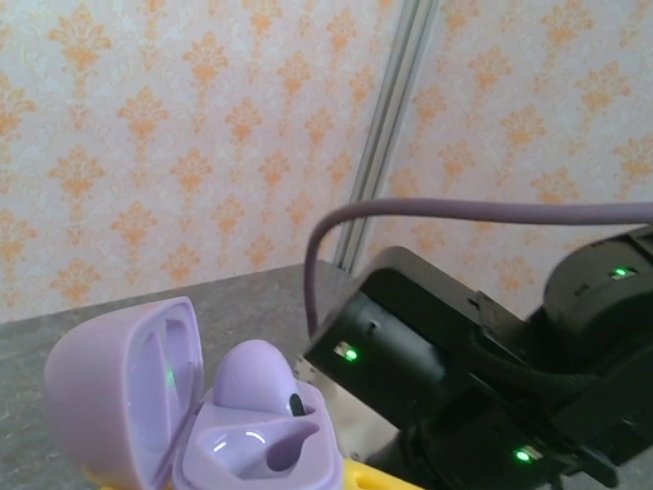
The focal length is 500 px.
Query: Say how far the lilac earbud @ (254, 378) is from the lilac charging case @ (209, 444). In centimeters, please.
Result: 1.5cm
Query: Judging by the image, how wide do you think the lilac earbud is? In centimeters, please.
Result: 1.2cm
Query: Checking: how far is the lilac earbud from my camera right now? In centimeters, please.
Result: 7.5cm
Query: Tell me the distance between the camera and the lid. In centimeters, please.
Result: 5.4cm
